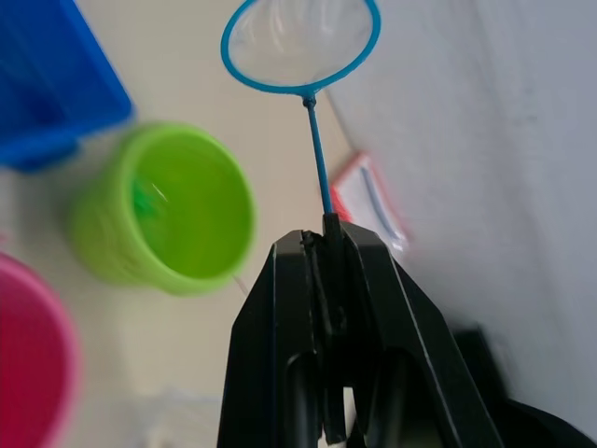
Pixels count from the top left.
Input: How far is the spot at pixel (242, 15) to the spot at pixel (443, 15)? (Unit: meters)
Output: 0.373 meters
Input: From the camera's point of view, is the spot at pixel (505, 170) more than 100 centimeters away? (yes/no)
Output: no
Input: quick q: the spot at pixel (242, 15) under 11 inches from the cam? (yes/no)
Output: yes
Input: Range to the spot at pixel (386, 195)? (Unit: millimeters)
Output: 663 millimeters
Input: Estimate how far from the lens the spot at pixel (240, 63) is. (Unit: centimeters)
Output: 17.5 centimeters
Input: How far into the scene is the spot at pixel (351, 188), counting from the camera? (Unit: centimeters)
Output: 55.6 centimeters
